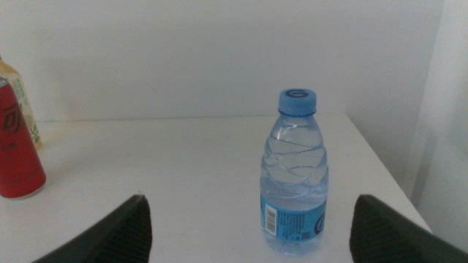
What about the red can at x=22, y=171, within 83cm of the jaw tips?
yes
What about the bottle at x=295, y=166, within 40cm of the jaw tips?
yes
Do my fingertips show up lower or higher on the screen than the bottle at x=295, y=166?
lower
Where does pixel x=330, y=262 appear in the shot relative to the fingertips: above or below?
below
